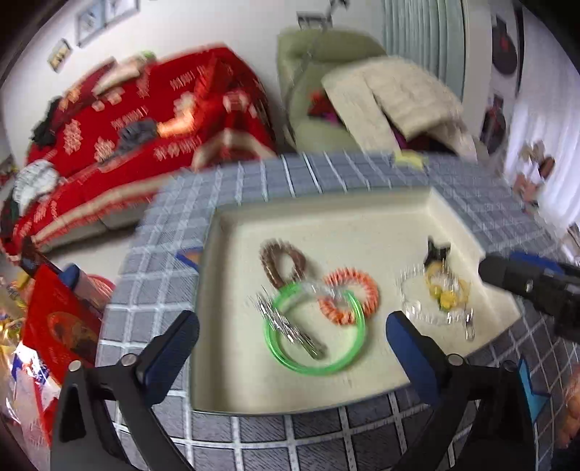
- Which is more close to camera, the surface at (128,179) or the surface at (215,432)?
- the surface at (215,432)
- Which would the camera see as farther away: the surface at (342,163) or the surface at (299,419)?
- the surface at (342,163)
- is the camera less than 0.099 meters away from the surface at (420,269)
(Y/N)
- N
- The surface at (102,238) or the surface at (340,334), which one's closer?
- the surface at (340,334)
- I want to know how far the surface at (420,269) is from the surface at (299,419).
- 0.180 meters
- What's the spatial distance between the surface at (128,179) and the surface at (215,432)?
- 1.086 meters
